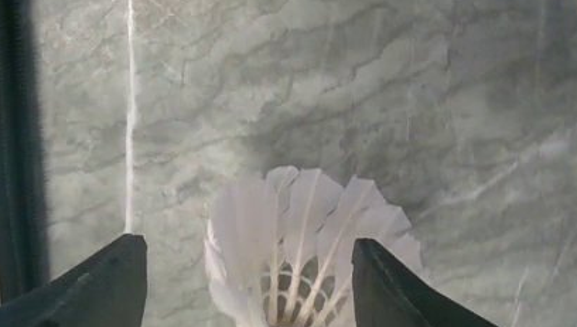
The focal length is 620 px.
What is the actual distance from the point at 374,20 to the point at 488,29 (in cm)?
3.3

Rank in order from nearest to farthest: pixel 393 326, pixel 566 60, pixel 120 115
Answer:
1. pixel 393 326
2. pixel 566 60
3. pixel 120 115

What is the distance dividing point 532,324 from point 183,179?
133mm

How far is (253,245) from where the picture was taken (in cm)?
18.0

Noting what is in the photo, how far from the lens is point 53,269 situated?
233 millimetres

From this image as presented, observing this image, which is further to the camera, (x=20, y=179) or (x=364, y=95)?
(x=20, y=179)

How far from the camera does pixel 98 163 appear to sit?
0.702 ft

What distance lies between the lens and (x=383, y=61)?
189 millimetres

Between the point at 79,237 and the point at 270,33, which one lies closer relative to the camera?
the point at 270,33

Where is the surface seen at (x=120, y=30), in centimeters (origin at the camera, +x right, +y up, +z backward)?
(-5.4, 4.3, -19.5)

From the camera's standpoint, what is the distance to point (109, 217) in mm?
221

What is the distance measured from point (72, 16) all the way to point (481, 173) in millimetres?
141

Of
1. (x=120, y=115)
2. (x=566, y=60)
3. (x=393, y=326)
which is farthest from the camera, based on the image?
(x=120, y=115)

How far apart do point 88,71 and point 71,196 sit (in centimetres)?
4.8

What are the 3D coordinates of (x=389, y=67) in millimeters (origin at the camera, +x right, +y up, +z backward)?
(31, 29, -190)

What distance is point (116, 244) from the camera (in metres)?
0.133

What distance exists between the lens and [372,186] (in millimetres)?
198

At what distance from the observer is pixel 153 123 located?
0.206 m

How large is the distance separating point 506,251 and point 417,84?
6.6 centimetres

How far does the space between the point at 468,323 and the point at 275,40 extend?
0.397 ft

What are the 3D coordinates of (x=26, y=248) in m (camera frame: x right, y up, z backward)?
(-0.098, -0.032, -0.224)

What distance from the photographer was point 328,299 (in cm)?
18.0

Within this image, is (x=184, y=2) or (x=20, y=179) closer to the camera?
(x=184, y=2)
